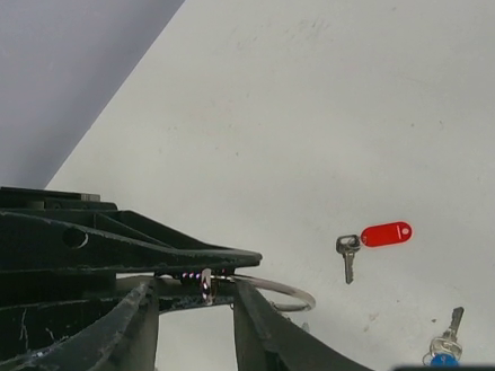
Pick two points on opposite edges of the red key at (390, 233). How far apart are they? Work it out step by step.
Actual span ≈ 4.9 cm
Edge pixels: (361, 238), (412, 230)
Apparent span = √((412 − 361)² + (238 − 230)²) = 52 px
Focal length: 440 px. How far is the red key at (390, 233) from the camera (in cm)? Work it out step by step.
Depth = focal length × actual span / apparent span = 440 × 4.9 / 52 = 41.5 cm
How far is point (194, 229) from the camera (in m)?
0.570
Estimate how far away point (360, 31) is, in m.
0.544
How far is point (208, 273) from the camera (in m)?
0.180
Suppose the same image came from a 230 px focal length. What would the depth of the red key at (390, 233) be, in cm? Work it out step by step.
Depth = focal length × actual span / apparent span = 230 × 4.9 / 52 = 21.7 cm
